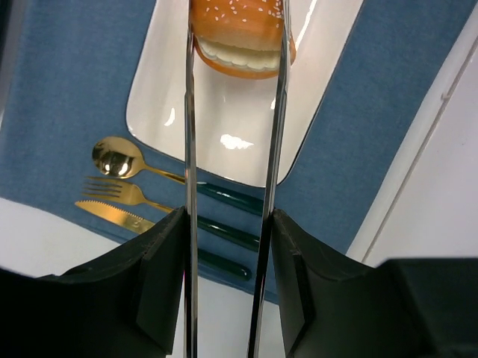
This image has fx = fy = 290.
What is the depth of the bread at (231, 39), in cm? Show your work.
Real span: about 5.3 cm
Edges: (194, 39), (281, 39)
Span in pixels = 281 - 194 = 87 px
Depth = focal length * real span / span in pixels = 290 * 5.3 / 87 = 17.7 cm
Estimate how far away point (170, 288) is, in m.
0.111
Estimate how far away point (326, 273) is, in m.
0.067
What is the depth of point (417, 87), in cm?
26.2
